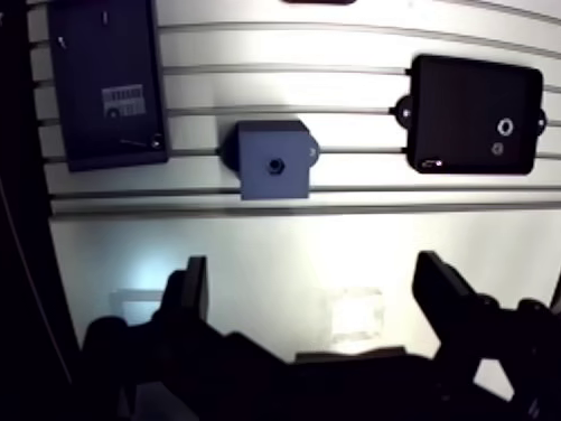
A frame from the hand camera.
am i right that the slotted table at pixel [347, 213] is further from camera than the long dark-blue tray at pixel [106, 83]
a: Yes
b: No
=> a
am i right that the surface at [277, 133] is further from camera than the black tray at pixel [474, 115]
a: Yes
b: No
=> b
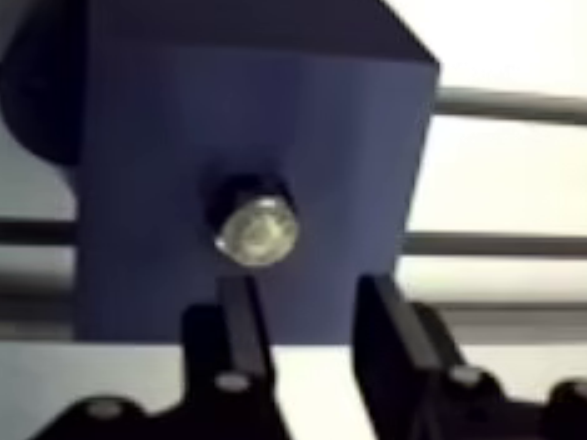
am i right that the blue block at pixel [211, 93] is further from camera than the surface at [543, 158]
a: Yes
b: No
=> b
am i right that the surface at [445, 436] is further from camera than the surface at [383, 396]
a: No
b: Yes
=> a
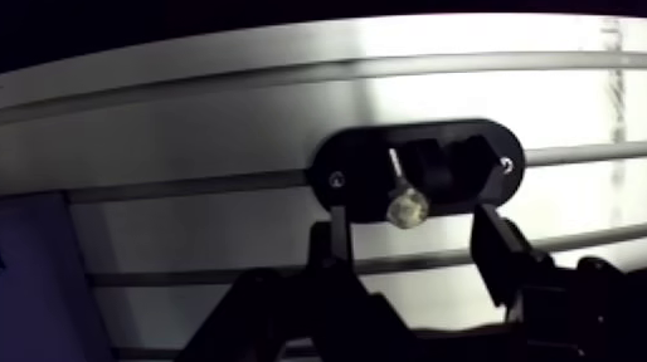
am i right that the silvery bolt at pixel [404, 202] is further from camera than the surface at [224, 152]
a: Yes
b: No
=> b
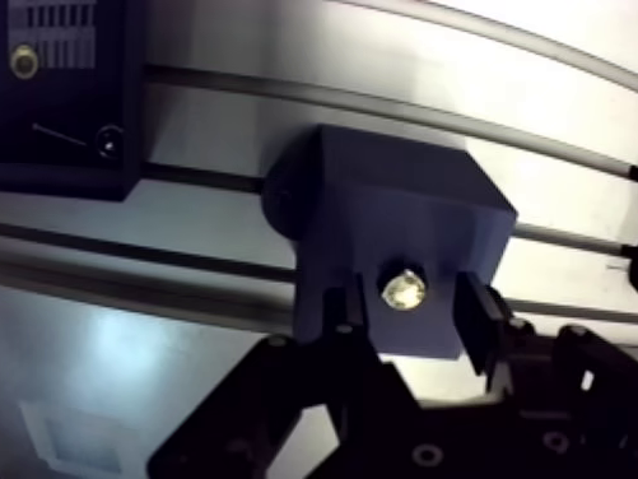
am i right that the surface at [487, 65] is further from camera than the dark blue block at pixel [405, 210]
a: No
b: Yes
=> b
